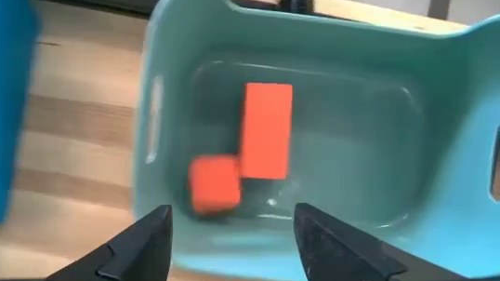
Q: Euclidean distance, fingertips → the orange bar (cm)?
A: 9.8 centimetres.
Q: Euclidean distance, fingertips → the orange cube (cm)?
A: 8.5 centimetres.
